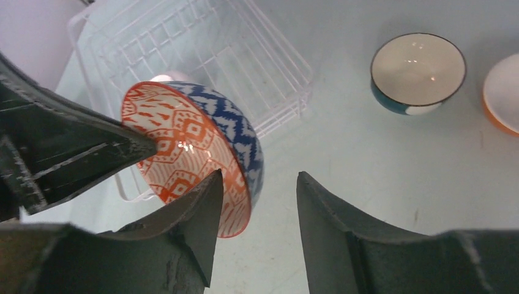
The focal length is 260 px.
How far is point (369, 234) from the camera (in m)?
0.066
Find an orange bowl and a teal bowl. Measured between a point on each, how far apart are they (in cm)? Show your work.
Orange bowl: pixel (505, 92), depth: about 36.2 cm
Teal bowl: pixel (417, 70), depth: about 39.1 cm
Offset in the image plane: about 11.1 cm
Depth offset = 39.1 - 36.2 = 2.9 cm
Straight-line distance = sqrt(offset in the image plane^2 + depth offset^2) = sqrt(11.1^2 + 2.9^2) = 11.5 cm
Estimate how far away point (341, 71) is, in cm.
44.3
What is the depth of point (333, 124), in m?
0.421
